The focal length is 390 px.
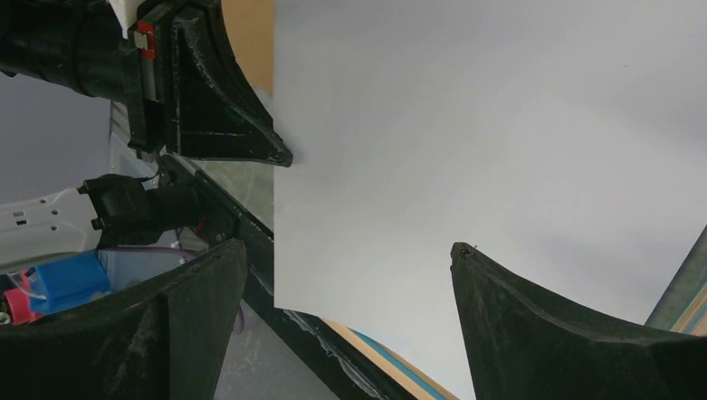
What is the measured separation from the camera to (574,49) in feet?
0.857

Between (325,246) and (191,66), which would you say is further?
(325,246)

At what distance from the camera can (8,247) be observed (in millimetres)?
404

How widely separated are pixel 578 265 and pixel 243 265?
248 mm

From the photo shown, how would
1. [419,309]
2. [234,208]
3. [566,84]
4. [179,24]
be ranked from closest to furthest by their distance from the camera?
[179,24]
[566,84]
[419,309]
[234,208]

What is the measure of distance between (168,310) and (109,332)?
0.021m

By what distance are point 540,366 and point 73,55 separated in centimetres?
27.9

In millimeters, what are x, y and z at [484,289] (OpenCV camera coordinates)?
(36, 24, 106)

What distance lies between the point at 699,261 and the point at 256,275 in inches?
17.92

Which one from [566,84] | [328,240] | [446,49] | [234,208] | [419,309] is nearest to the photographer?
[566,84]

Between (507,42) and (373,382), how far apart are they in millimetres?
357

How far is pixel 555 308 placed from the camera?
8.3 cm

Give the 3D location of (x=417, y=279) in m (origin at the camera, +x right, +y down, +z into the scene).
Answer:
(0.061, 0.075, 0.373)

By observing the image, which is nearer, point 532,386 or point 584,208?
point 532,386

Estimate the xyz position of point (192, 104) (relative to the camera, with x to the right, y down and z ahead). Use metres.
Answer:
(-0.105, -0.062, 0.257)

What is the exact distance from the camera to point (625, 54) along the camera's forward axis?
0.801 feet

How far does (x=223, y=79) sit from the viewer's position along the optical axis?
0.252 meters

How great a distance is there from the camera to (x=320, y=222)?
1.367 ft

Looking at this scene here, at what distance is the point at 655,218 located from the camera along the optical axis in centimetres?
24.9

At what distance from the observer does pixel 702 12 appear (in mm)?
219

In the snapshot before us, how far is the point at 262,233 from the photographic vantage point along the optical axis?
20.09 inches

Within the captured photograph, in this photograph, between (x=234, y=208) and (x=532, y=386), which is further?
(x=234, y=208)

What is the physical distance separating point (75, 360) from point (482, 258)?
10.2 centimetres
